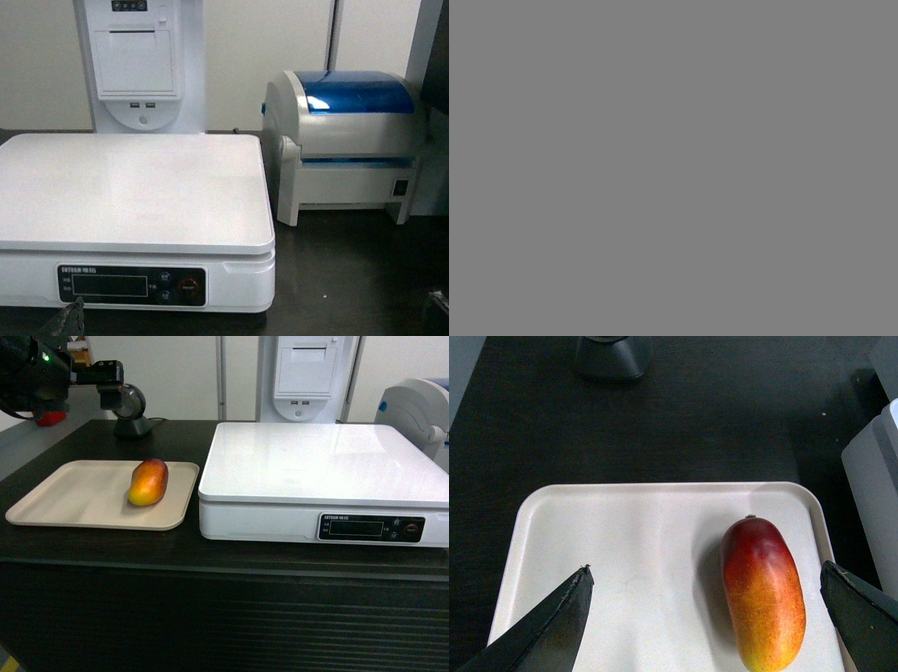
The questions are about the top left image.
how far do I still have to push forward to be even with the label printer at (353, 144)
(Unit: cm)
39.5
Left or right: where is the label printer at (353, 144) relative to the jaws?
right
